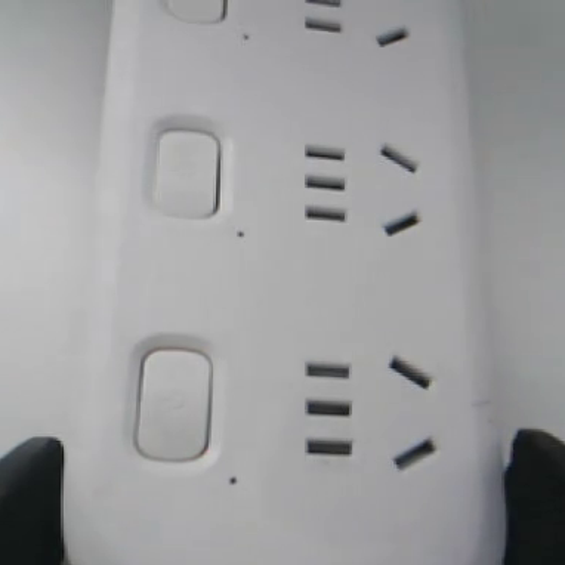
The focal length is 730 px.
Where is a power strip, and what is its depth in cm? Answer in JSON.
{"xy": [286, 465], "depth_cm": 11.5}
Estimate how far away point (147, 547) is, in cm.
10.8
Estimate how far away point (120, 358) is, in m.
0.117
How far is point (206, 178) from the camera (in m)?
0.130
